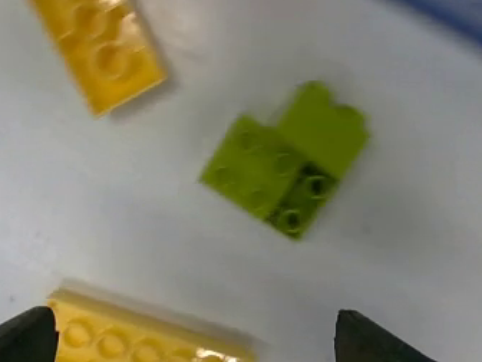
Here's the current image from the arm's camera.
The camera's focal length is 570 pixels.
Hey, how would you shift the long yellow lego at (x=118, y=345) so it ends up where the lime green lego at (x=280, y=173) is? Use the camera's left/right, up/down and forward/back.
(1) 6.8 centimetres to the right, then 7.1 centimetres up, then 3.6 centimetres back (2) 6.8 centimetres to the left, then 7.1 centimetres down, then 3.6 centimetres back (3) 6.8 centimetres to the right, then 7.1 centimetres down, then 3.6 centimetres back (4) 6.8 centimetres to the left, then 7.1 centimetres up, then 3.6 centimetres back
1
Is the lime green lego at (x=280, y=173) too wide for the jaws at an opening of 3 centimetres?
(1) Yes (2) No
1
